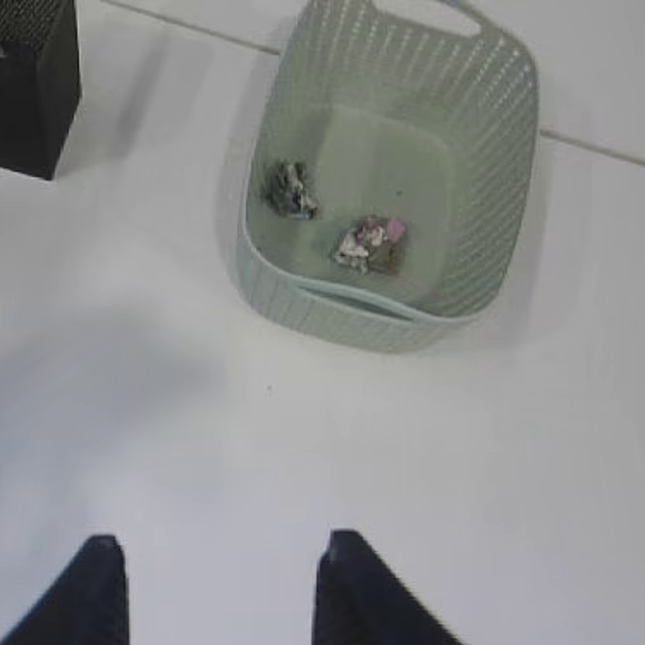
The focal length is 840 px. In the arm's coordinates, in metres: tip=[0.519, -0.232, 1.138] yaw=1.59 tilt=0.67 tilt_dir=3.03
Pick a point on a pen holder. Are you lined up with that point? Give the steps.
Pen holder: pixel (4, 110)
Where the gripper would land if lowered vertically: (143, 580)
Error right in the picture ≈ -0.083 m
Error up in the picture ≈ 0.265 m
Picture right, in the arm's axes = (cos(yaw), sin(yaw)) = (cos(1.59), sin(1.59)) = (-0.019, 1.000)
Picture up, in the arm's axes = (-sin(yaw), cos(yaw)) = (-1.000, -0.019)
Move = error right × picture right + error up × picture up = -0.083 × (-0.019, 1.000) + 0.265 × (-1.000, -0.019) = (-0.263, -0.088) m
Goal = tip + move = (0.519, -0.232) + (-0.263, -0.088) = (0.256, -0.320) m
Length of the move = √((-0.263)² + (-0.088)²) = 0.277 m
Lined up (within 0.02 m)? 0.277 ≥ 0.02, so no
